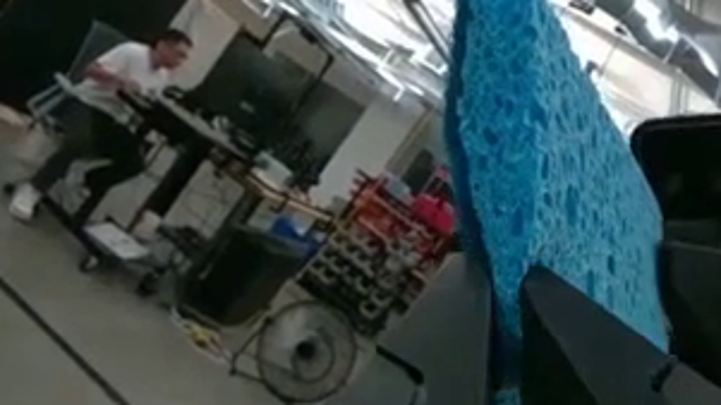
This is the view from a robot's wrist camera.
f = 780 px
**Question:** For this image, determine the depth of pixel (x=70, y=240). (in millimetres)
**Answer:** roughly 3996mm

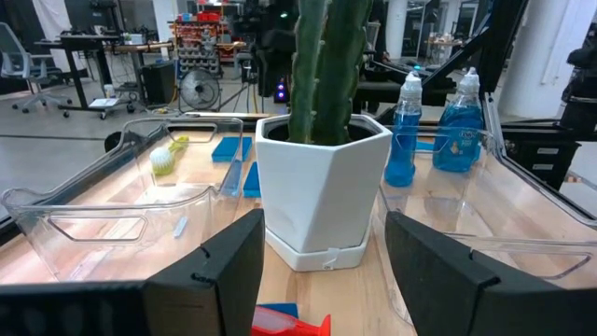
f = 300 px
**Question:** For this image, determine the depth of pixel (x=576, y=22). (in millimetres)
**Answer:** roughly 2887mm

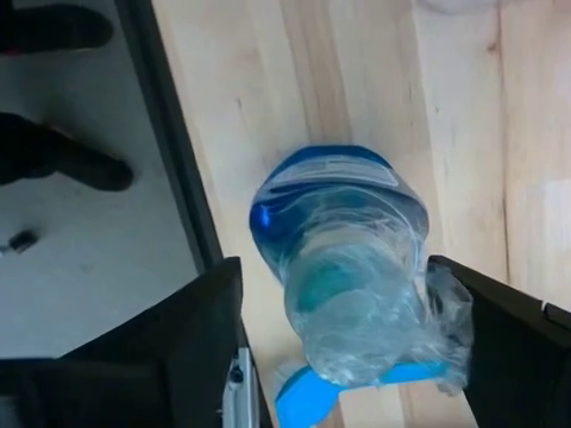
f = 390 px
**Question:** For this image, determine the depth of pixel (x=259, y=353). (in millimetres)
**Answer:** roughly 275mm

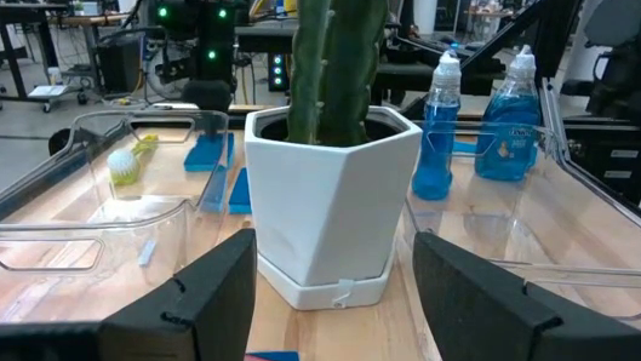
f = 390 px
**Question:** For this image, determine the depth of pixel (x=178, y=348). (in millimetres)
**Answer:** roughly 54mm

